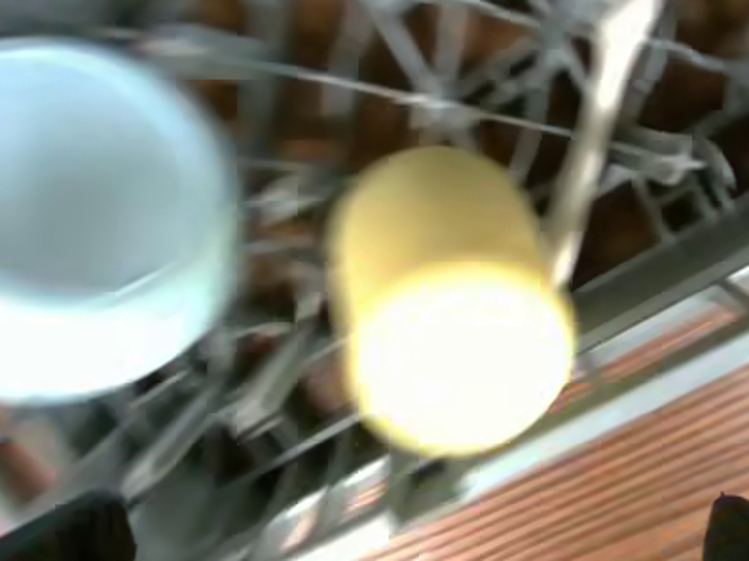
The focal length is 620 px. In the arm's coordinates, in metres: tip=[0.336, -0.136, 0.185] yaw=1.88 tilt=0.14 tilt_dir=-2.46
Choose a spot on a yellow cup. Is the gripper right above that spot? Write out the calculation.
Yellow cup: pixel (454, 319)
Spot straight below the gripper: (428, 356)
Offset right in the image ≈ 0.007 m
Offset up in the image ≈ 0.011 m
Image right, in the arm's axes = (cos(yaw), sin(yaw)) = (cos(1.88), sin(1.88)) = (-0.304, 0.953)
Image up, in the arm's axes = (-sin(yaw), cos(yaw)) = (-0.953, -0.304)
Move = offset right × image right + offset up × image up = 0.007 × (-0.304, 0.953) + 0.011 × (-0.953, -0.304) = (-0.013, 0.003) m
Target = tip + move = (0.336, -0.136) + (-0.013, 0.003) = (0.323, -0.133) m
Length of the move = √((-0.013)² + 0.003²) = 0.013 m
Lined up (within 0.02 m)? 0.013 < 0.02, so yes
